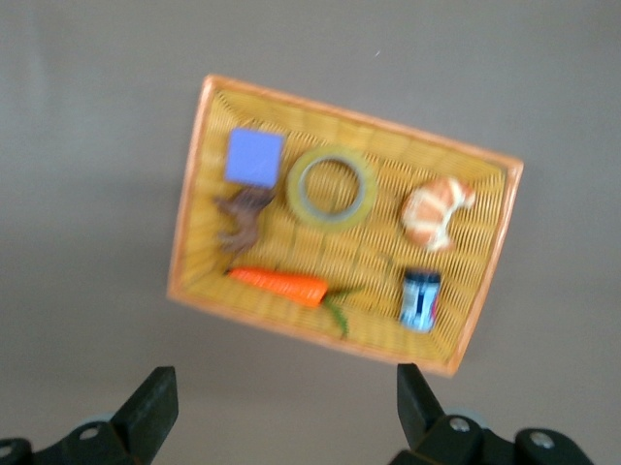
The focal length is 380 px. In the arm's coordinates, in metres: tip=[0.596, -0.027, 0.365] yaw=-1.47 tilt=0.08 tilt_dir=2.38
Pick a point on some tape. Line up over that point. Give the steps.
Tape: pixel (328, 222)
Where the gripper would land: (319, 231)
Gap right in the picture ≈ 0.013 m
Gap up in the picture ≈ 0.015 m
Picture right, in the arm's axes = (cos(yaw), sin(yaw)) = (cos(-1.47), sin(-1.47)) = (0.101, -0.995)
Picture up, in the arm's axes = (-sin(yaw), cos(yaw)) = (0.995, 0.101)
Move = gap right × picture right + gap up × picture up = 0.013 × (0.101, -0.995) + 0.015 × (0.995, 0.101) = (0.016, -0.011) m
Target = tip + move = (0.596, -0.027) + (0.016, -0.011) = (0.612, -0.038) m
Distance to move = √(0.016² + (-0.011)²) = 0.019 m
Lined up before moving (within 0.02 m)? 0.019 < 0.02, so yes
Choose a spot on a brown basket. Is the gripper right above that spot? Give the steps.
Brown basket: pixel (367, 256)
Where the gripper would land: (319, 231)
Gap right in the picture ≈ 0.067 m
Gap up in the picture ≈ -0.037 m
Picture right, in the arm's axes = (cos(yaw), sin(yaw)) = (cos(-1.47), sin(-1.47)) = (0.101, -0.995)
Picture up, in the arm's axes = (-sin(yaw), cos(yaw)) = (0.995, 0.101)
Move = gap right × picture right + gap up × picture up = 0.067 × (0.101, -0.995) + (-0.037) × (0.995, 0.101) = (-0.030, -0.070) m
Target = tip + move = (0.596, -0.027) + (-0.030, -0.070) = (0.566, -0.097) m
Distance to move = √((-0.030)² + (-0.070)²) = 0.076 m
Lined up (within 0.02 m)? 0.076 ≥ 0.02, so no
